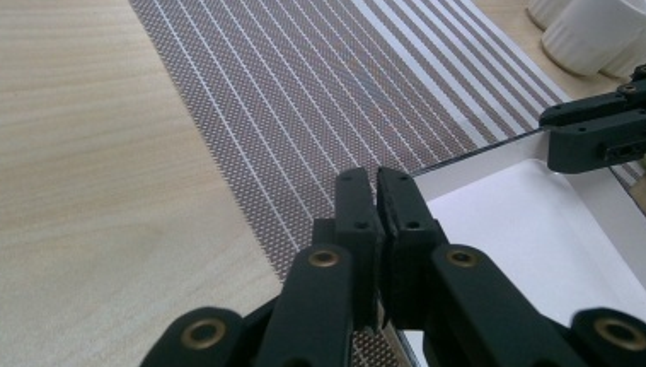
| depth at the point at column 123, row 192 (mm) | 143 |
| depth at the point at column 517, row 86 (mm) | 290 |
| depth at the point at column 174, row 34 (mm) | 196 |
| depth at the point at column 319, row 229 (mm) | 86 |
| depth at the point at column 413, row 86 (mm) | 242 |
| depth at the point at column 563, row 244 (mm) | 184 |
